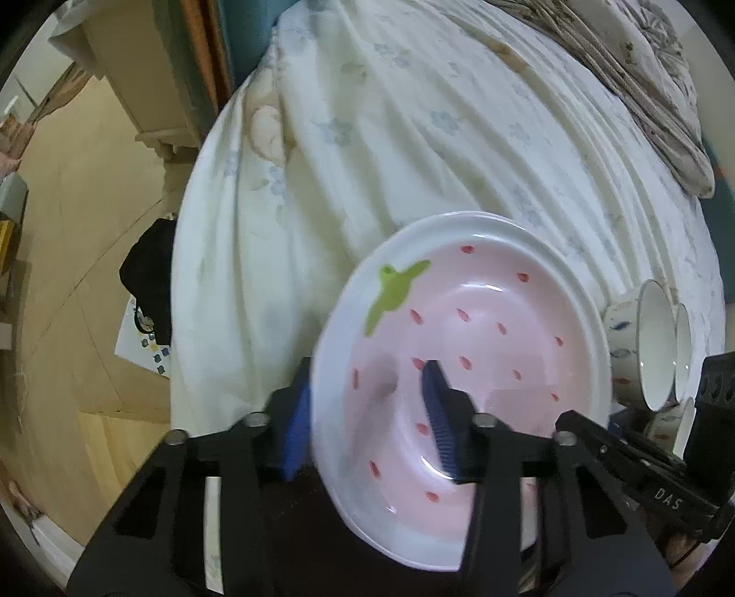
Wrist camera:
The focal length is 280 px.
The estimated depth of the plate at (x=464, y=349) from the camera is 14.7cm.
The depth at the spot at (x=181, y=479) is 4.9cm.
From the viewpoint of this photo, the bedsheet at (x=391, y=138) is 15.2cm away.
Measured from the camera, the spot at (x=571, y=341) is 16.2cm away.
The depth at the spot at (x=276, y=506) is 10.9cm.
